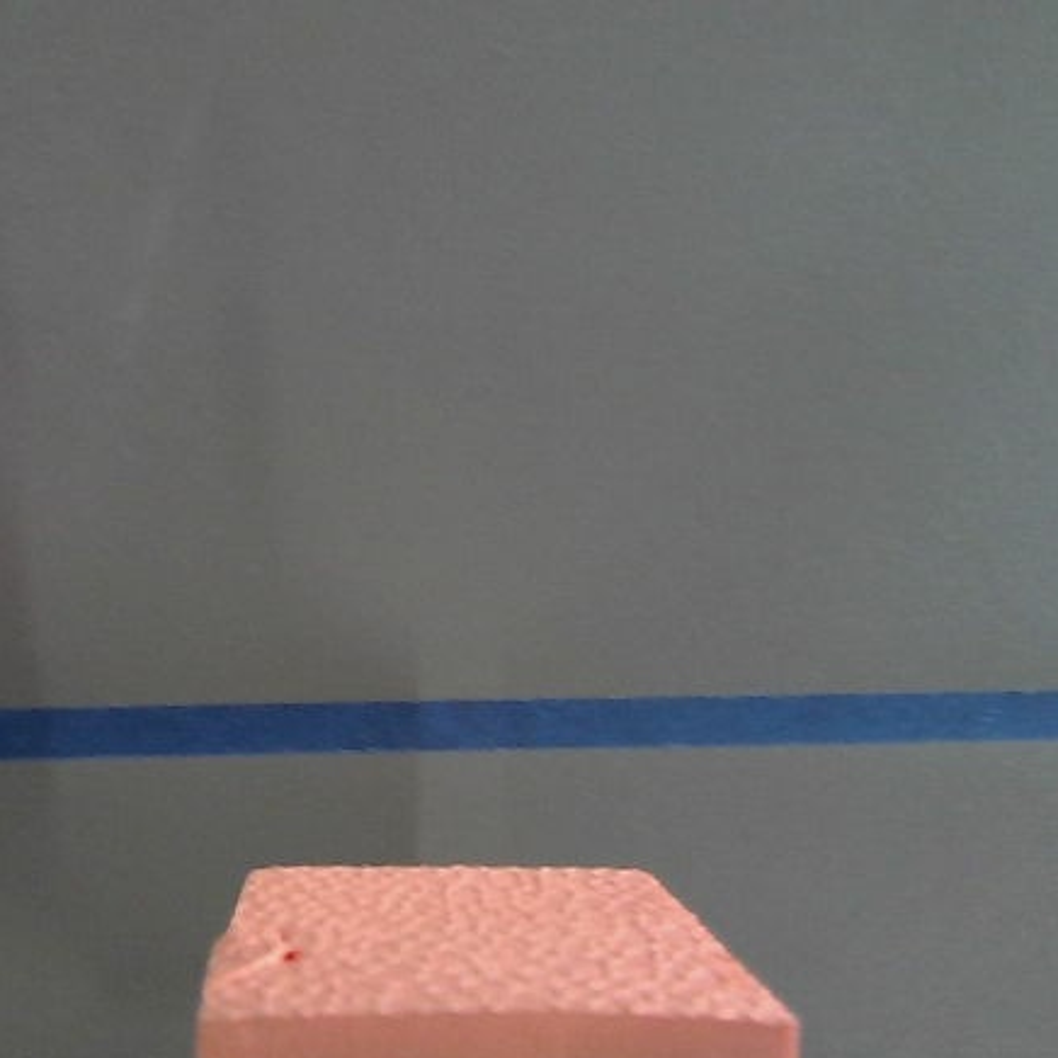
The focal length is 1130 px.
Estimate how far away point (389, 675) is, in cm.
22.1
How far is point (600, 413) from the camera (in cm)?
22.4
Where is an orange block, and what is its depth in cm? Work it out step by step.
Pixel: (399, 1013)
Endpoints: (200, 1015), (792, 1015)
Span in the image = 792 − 200 = 592 px
True span ≈ 5.6 cm
Distance from the camera = focal length × true span ÷ span in the image = 1130 × 5.6 ÷ 592 = 10.7 cm
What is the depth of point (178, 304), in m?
0.22
